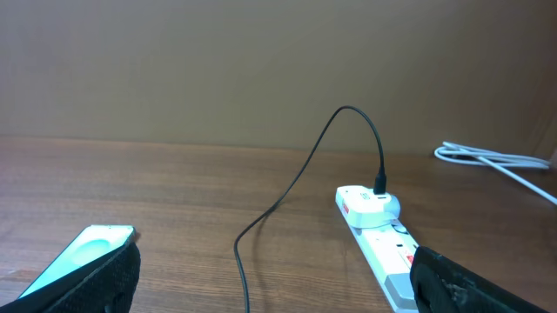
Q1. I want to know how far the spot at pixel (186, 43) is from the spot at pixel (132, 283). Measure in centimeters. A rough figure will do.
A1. roughly 56 centimeters

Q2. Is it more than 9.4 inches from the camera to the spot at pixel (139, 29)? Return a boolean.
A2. True

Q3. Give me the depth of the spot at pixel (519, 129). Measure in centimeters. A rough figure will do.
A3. It's roughly 60 centimeters from the lens.

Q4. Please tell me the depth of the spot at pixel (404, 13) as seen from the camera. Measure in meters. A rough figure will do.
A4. It's 0.52 meters away.

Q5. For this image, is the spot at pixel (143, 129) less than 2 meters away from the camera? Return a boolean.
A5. True

